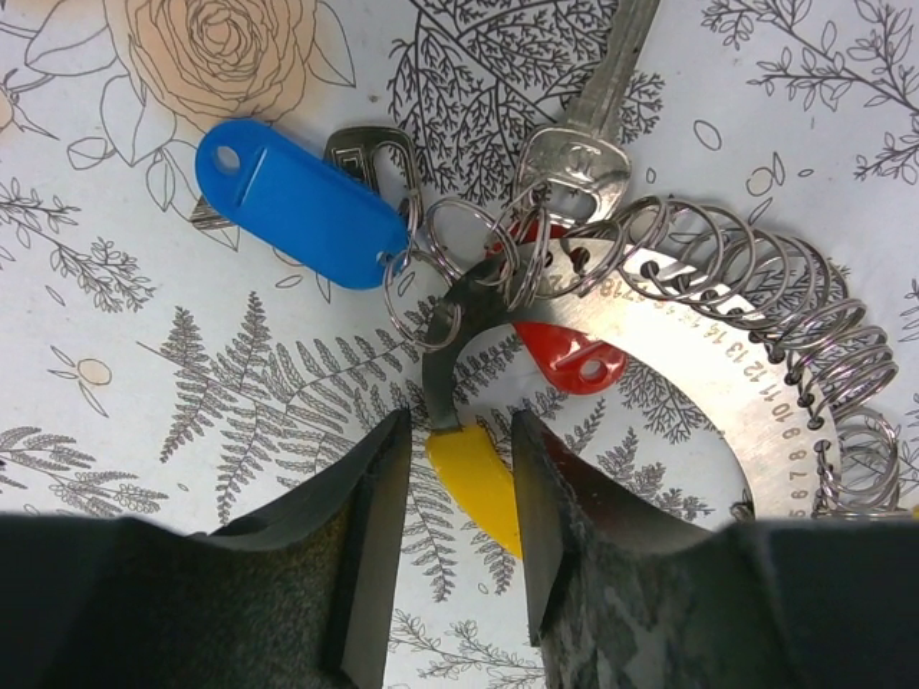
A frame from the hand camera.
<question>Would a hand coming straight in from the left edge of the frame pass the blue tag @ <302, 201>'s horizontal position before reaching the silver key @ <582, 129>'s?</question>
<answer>yes</answer>
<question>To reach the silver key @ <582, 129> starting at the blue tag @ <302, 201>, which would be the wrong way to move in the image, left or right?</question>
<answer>left</answer>
